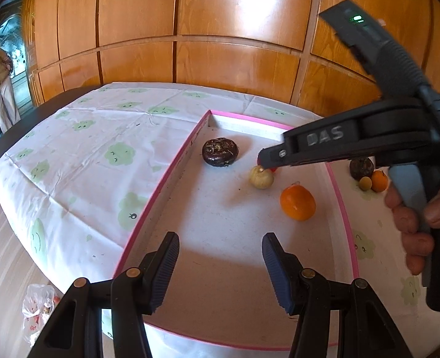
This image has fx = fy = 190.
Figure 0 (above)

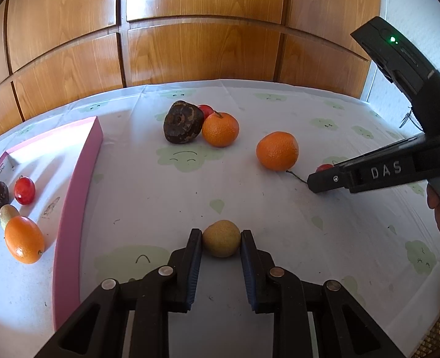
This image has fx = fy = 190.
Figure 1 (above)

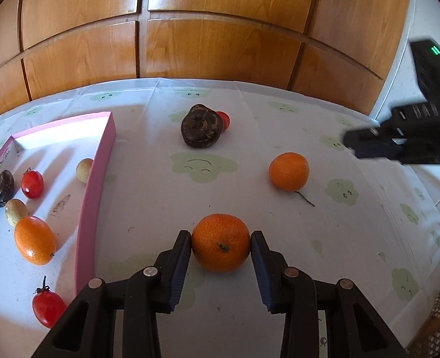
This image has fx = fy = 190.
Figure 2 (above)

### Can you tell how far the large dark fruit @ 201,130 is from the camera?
Close to 7.9 in.

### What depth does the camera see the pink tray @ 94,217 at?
I'd say 4.8 in.

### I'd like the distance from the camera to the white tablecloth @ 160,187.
It's 6.6 in away.

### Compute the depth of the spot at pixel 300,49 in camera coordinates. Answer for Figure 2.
Depth: 14.5 in.

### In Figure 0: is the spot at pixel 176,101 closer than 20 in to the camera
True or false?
true

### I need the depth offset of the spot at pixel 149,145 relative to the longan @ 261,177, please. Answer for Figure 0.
The spot at pixel 149,145 is 2.6 in farther back.

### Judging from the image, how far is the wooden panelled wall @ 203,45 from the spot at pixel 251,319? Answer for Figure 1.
Somewhere around 19.0 in.

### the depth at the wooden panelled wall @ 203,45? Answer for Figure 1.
It's about 14.1 in away.

